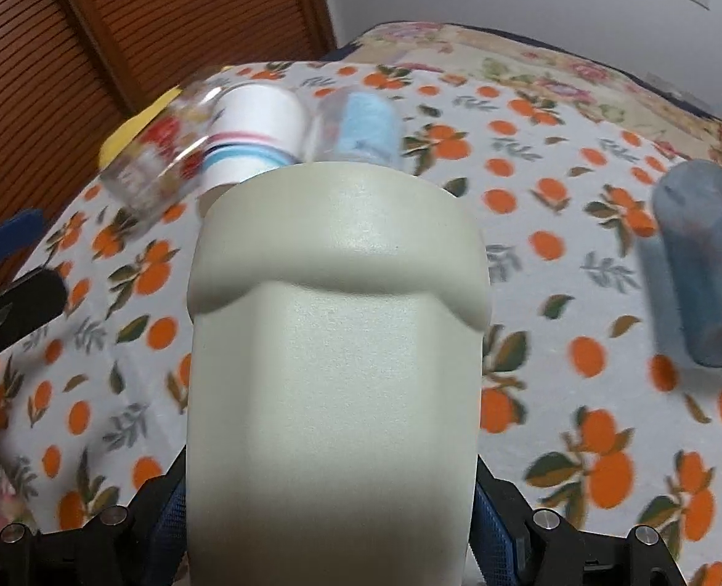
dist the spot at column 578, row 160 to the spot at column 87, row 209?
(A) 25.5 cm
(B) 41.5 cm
B

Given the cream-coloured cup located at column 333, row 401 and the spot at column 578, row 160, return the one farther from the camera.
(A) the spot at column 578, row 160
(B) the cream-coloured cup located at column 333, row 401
A

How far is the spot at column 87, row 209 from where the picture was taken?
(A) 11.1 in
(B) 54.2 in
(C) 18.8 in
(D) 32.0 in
A

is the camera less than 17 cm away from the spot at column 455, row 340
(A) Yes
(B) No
A

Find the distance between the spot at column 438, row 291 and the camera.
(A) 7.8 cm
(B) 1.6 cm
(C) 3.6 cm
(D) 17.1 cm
A

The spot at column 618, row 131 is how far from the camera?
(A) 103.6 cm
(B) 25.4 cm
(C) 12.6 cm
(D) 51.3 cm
B

